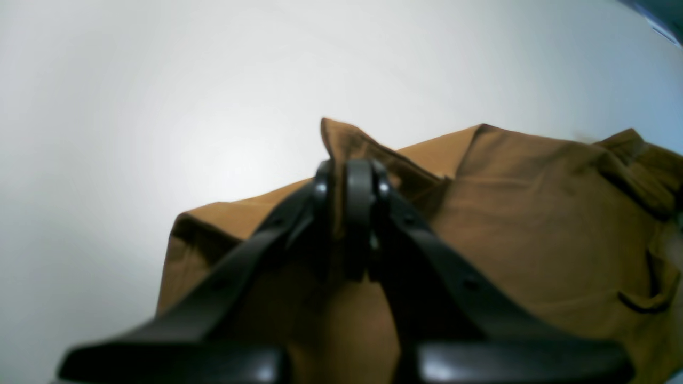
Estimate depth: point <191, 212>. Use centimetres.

16.9 cm

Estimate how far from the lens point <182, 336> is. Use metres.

0.049 m

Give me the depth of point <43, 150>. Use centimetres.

17.3 cm

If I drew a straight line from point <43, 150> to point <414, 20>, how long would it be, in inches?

13.9 in

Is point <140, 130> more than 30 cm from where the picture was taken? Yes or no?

no

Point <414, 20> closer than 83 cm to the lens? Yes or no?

yes

